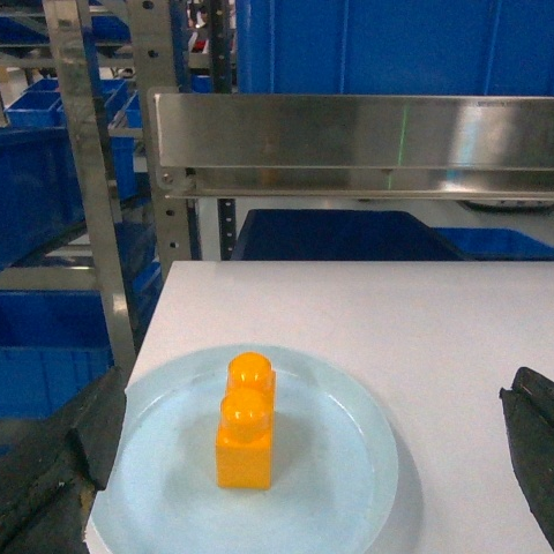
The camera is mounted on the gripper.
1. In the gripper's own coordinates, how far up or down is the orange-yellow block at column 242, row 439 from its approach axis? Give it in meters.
It's 0.128 m down in the gripper's frame.
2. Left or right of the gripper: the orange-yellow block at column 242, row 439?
I'd say left.
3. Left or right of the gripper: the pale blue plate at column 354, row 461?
I'd say right.
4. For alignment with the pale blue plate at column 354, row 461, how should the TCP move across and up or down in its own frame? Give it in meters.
Move the gripper 0.044 m right and 0.169 m down.
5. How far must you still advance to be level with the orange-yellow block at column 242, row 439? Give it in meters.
Roughly 0.099 m ahead of the tips.
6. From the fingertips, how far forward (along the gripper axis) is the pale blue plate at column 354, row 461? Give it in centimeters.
Approx. 11.8 cm.
